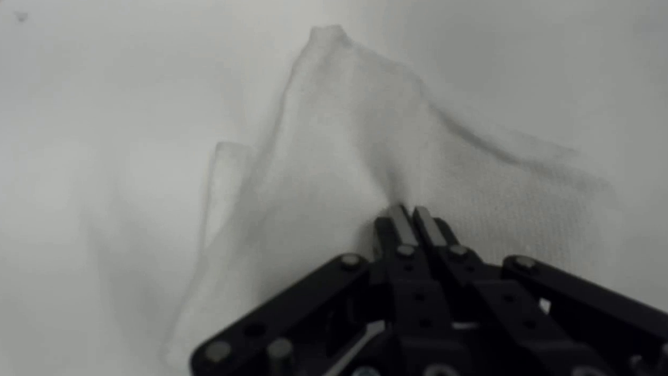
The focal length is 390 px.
> Work out how far pixel (102,244) is from the camera's viewpoint.
19.3 centimetres
> How far back from the lens is pixel (270,332)?
9.2 centimetres
> Pick the nearer of pixel (16,291) and pixel (324,184).
pixel (324,184)
> Camera-to-pixel (149,186) range?
18.9 centimetres
